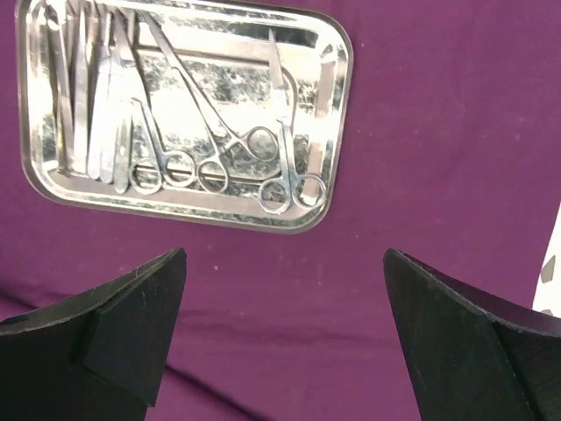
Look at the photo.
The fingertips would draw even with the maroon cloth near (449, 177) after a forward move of 0.12 m.
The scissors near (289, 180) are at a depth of 0.28 m.
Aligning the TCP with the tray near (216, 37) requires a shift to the left.
